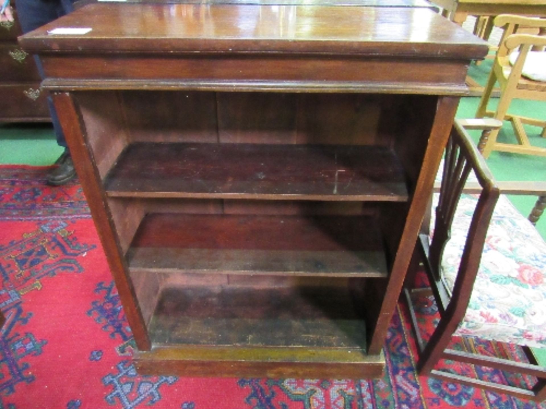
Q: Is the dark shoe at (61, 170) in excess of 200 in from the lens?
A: No
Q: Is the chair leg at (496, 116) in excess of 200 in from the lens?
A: No
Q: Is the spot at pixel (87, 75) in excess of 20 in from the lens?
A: Yes
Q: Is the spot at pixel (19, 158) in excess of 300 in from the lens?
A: No
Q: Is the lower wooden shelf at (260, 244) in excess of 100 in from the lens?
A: No
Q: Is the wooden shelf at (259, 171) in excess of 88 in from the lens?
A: No
